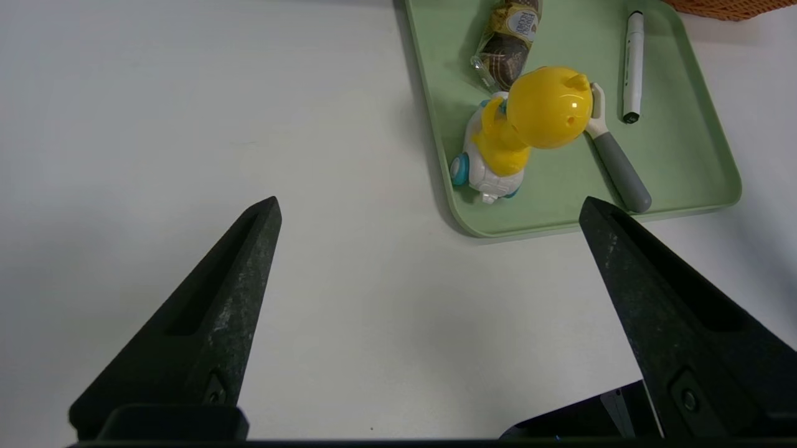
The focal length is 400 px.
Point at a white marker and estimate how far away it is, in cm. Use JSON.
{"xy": [635, 35], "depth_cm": 45.8}
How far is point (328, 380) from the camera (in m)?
0.267
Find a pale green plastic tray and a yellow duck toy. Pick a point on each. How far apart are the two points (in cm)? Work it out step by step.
Pale green plastic tray: pixel (674, 144), depth ≈ 45.1 cm
Yellow duck toy: pixel (535, 116), depth ≈ 25.2 cm
Difference across the image ≈ 22.9 cm
Depth difference = 45.1 − 25.2 = 19.9 cm
Total distance = √(difference across the image² + depth difference²) = √(22.9² + 19.9²) = 30.3 cm
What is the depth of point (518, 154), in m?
0.299
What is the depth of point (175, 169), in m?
0.268
